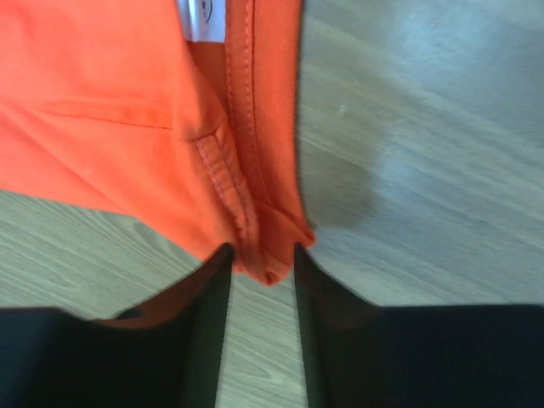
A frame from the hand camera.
**Left/right offset of the white label at x=202, y=16 with respect to the end effector?**
left 2.1cm

**How deep is the white label at x=202, y=16 relative to the fingertips, in the gripper's pointing direction?**
5.5cm

**Determine the left-right offset of the orange t-shirt at x=133, y=119 from the fingertips.**
left 5.8cm

**How much reach is still needed along the approach axis to get level with the orange t-shirt at x=133, y=119?**
4.6cm

